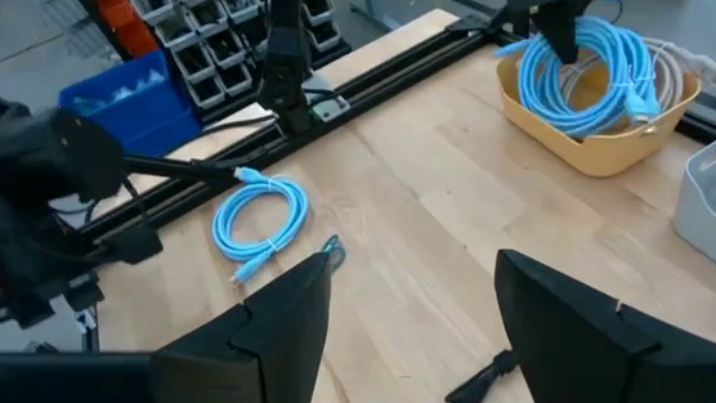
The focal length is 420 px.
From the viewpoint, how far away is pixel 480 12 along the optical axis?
241.9cm

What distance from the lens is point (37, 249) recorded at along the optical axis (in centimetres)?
28.8

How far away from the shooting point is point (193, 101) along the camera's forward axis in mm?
2193

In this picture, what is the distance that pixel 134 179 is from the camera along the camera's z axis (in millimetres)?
707

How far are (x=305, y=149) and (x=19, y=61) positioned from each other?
4576mm

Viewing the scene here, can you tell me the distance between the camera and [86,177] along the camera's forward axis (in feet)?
0.945

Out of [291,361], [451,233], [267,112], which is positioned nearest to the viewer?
[291,361]

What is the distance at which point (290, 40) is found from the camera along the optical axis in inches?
21.09

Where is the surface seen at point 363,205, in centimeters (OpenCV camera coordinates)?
(0.8, 0.5, 54.4)

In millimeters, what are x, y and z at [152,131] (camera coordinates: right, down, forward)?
(-1019, -346, 2095)

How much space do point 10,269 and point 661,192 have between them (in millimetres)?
587

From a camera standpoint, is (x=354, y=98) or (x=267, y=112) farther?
(x=267, y=112)

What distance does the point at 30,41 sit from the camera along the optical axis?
13.206 ft

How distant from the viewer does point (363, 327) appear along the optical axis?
0.433 metres

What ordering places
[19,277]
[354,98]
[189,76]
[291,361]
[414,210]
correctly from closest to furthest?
[291,361]
[19,277]
[414,210]
[354,98]
[189,76]

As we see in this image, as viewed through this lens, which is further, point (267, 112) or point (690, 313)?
point (267, 112)

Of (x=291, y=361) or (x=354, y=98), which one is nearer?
(x=291, y=361)

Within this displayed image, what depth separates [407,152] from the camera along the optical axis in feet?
1.930

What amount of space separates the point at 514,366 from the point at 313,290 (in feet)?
1.085

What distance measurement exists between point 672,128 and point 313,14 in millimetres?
2048

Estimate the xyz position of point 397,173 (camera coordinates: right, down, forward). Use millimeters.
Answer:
(54, -39, 567)

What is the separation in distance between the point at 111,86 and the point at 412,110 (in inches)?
86.49

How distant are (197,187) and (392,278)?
1.111 feet
